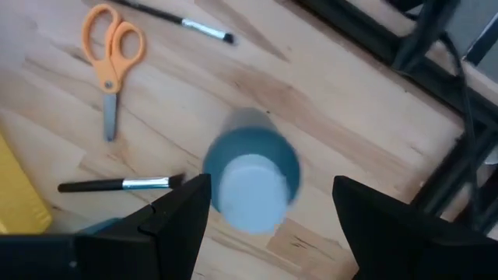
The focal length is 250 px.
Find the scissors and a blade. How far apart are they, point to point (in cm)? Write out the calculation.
Scissors: at (111, 66), depth ≈ 23.4 cm
Blade: at (111, 97), depth ≈ 24.0 cm
Gap in the image plane ≈ 2.8 cm
Depth gap = 24.0 - 23.4 = 0.6 cm
Distance = √(gap in the image plane² + depth gap²) = √(2.8² + 0.6²) = 2.9 cm
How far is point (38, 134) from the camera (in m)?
0.250
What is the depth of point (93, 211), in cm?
26.6
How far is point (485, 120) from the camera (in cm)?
24.2
